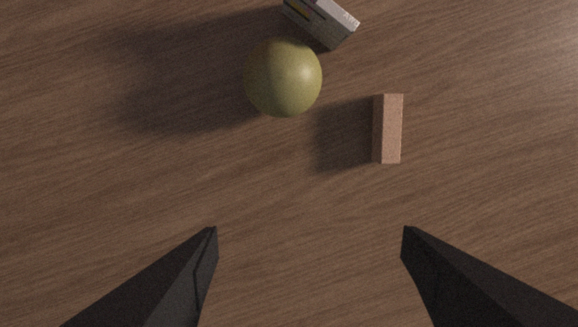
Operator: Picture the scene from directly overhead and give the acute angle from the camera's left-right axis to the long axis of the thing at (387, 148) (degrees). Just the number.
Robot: 89
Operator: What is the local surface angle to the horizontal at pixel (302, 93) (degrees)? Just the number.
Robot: 38
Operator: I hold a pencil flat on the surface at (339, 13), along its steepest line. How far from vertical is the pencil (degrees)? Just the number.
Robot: 90
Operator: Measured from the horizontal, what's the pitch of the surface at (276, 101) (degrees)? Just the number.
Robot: 38
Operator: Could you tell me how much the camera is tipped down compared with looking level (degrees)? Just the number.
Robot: 80
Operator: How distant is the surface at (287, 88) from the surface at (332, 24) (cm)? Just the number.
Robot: 5.8
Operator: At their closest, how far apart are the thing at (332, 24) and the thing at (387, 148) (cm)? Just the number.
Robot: 5.7
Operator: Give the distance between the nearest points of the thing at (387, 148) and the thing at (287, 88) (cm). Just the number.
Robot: 5.7
